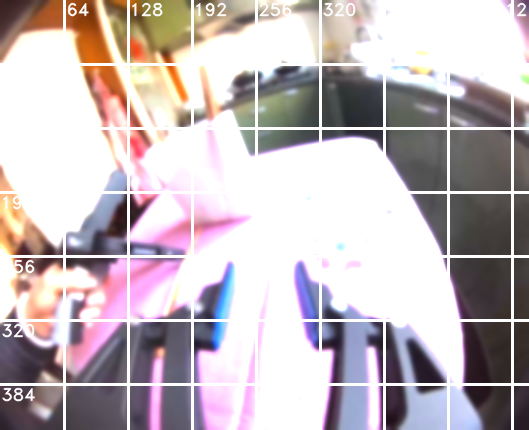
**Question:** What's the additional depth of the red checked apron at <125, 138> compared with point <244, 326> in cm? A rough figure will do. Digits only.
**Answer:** 82

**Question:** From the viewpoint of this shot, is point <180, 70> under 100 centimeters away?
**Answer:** No

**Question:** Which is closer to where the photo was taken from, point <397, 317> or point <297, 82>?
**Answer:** point <397, 317>

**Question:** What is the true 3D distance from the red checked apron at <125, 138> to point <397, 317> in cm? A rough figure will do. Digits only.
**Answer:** 143

